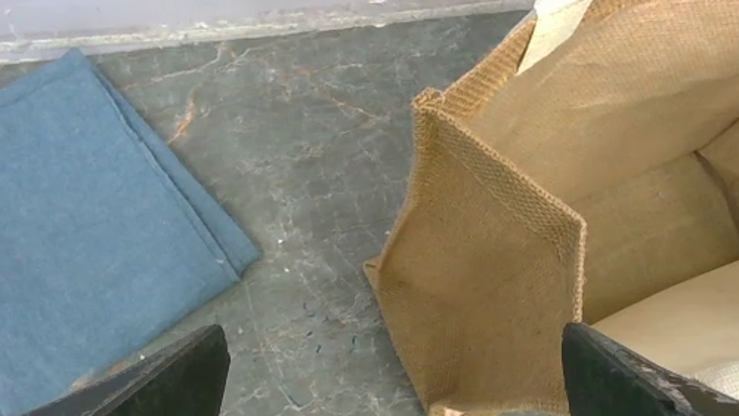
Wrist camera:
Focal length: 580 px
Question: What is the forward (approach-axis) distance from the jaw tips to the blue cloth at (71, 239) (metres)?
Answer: 0.199 m from the fingertips.

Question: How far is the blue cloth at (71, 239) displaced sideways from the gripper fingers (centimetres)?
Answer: Looks like 23.5 cm to the left.

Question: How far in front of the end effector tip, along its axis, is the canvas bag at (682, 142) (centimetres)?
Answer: 29.4 cm.

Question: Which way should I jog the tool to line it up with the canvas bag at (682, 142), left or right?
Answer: Right, as far as I can tell.

